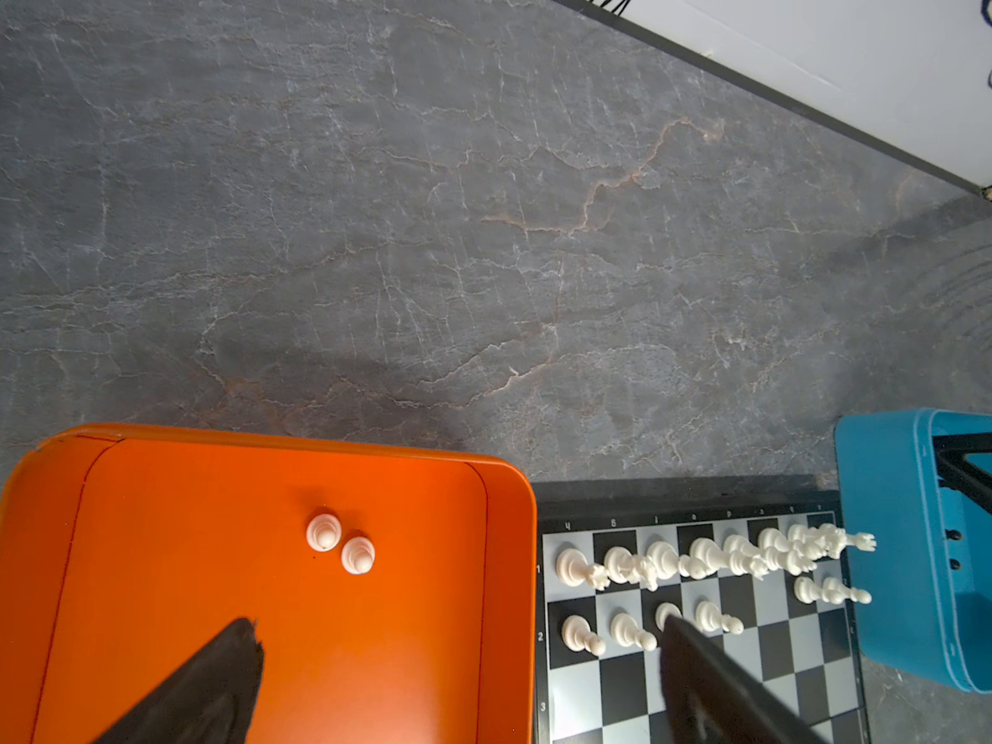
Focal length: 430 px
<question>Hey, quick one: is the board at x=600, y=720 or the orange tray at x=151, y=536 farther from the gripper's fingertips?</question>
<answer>the board</answer>
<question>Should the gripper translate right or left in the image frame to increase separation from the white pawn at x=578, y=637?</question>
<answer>left</answer>
